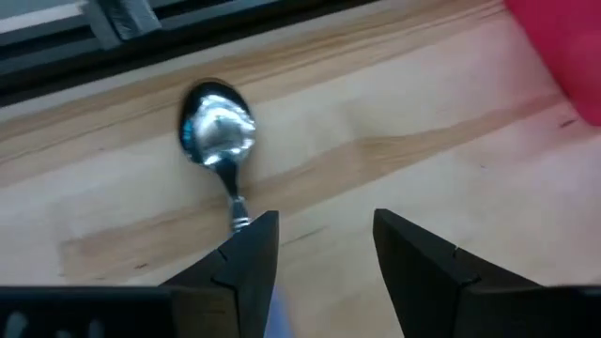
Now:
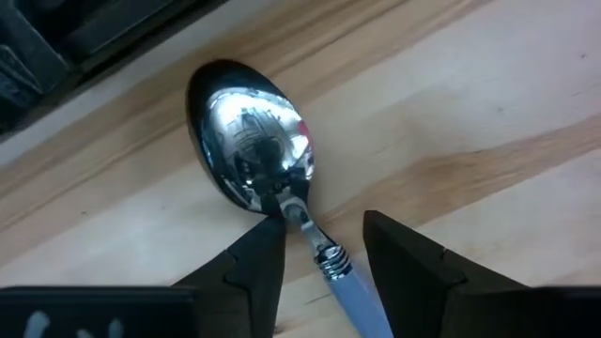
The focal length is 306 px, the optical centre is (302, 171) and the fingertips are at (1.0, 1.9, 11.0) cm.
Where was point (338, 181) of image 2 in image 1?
[287, 149]
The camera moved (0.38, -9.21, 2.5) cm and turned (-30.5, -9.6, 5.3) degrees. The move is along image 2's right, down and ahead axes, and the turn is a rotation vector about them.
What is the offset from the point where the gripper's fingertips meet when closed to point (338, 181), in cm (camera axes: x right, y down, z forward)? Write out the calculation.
Same point in image 1: (287, 149)
Lens distortion: small
Without the rotation = (287, 149) rotated by (30.5, 9.6, -5.3) degrees = (331, -42)
Disparity in y = -42 - 181 = -223 px
Pixels from centre = -42 - 171 = -213 px
Depth = (focal length · move down - pixels from centre · move ahead) / disparity = (306 · (-9.21) - (-213) · 2.5) / (-223) = (-2818.26 - (-532.5)) / (-223) = -2285.76 / (-223) = 10.3 cm
Right of the camera = (x - centre x) · depth / focal length = (338 - 302) · 10.3 / 306 = 1.2 cm
Down from the camera = (y - centre y) · depth / focal length = (181 - 171) · 10.3 / 306 = 0.3 cm
Offset = (right, down, depth) - fingertips = (1.2, 0.3, 10.3) - (1.0, 1.9, 11.0) = (0.2, -1.6, -0.7) cm
Is that point where the fingertips would close? maybe
